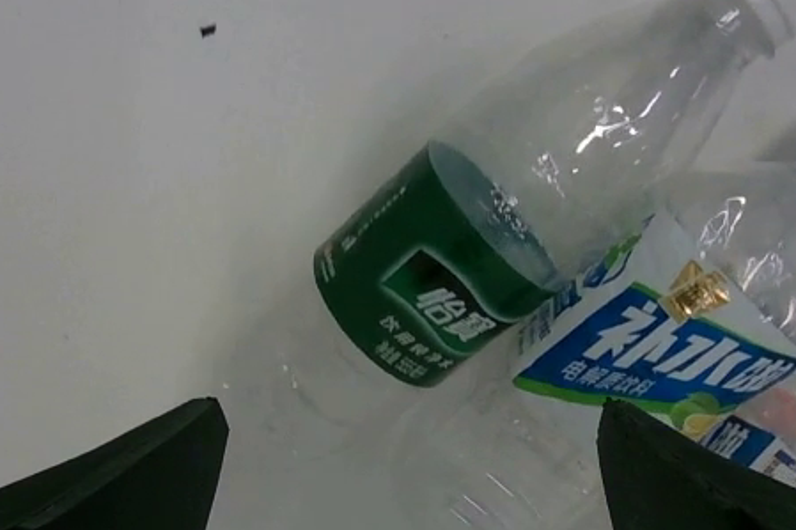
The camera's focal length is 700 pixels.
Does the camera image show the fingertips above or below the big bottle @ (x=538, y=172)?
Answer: below
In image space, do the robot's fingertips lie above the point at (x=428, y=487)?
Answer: yes
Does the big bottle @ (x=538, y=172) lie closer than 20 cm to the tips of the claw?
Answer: yes
